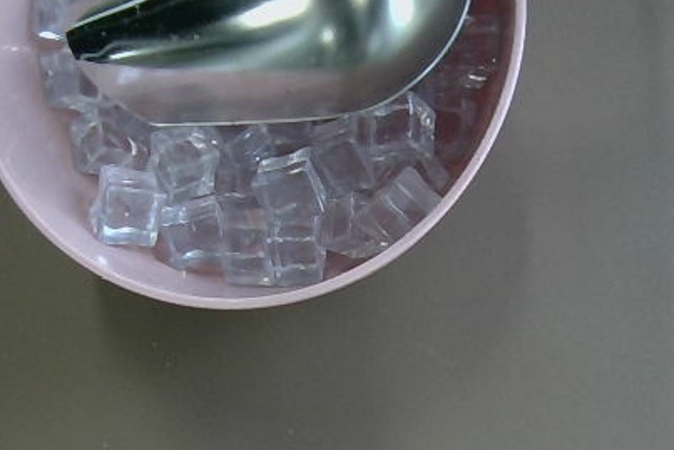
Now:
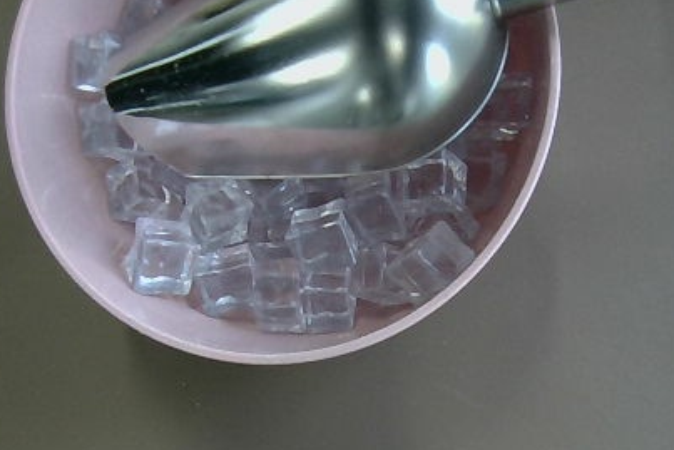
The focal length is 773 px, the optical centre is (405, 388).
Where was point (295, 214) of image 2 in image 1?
[262, 164]
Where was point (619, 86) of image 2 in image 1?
[590, 38]
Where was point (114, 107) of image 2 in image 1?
[76, 54]
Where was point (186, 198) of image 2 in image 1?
[151, 148]
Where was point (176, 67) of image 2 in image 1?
[138, 11]
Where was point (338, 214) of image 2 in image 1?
[305, 162]
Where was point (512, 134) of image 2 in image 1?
[480, 81]
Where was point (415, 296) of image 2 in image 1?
[385, 245]
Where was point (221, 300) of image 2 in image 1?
[189, 254]
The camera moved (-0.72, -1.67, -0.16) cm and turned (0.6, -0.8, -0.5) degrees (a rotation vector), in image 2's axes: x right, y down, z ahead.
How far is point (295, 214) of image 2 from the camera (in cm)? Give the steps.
Same point in image 1: (262, 164)
Lens distortion: small
With the camera's turn undone = (262, 164) rotated by (-0.6, 0.8, 0.5) degrees = (275, 172)
Shift in y = 172 - 214 = -42 px
Pixels from centre = 172 - 388 = -216 px
Depth = (focal length * move down - pixels from centre * move ahead) / shift = (773 * (-1.67) - (-216) * (-0.16)) / (-42) = (-1290.91 - 34.56) / (-42) = -1325.47 / (-42) = 31.6 cm
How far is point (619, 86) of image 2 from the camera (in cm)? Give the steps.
Same point in image 1: (590, 38)
Lens distortion: small
With the camera's turn undone = (590, 38) rotated by (-0.6, 0.8, 0.5) degrees = (604, 48)
Shift in y = 48 - 86 = -38 px
Pixels from centre = 48 - 388 = -340 px
Depth = (focal length * move down - pixels from centre * move ahead) / shift = (773 * (-1.67) - (-340) * (-0.16)) / (-38) = (-1290.91 - 54.4) / (-38) = -1345.31 / (-38) = 35.4 cm
